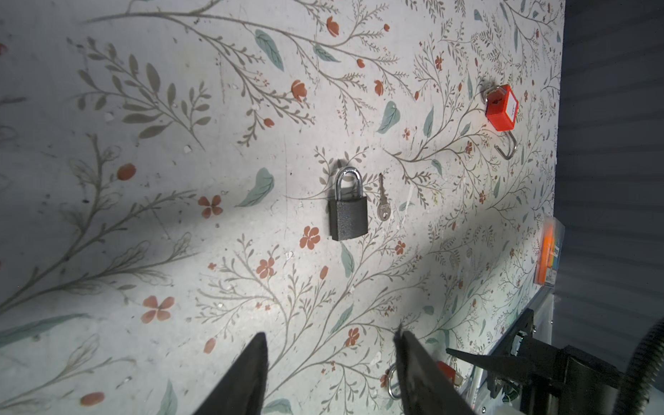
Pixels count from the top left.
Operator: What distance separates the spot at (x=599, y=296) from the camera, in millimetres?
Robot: 570 mm
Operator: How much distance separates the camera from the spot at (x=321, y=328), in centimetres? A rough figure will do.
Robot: 19 cm
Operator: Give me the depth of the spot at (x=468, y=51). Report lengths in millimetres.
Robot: 283 mm
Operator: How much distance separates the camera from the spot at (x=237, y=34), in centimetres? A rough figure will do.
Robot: 13 cm
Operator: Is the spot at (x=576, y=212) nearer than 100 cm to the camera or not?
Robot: yes
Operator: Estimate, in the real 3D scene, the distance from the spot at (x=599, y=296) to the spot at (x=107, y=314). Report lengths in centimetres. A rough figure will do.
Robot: 89 cm
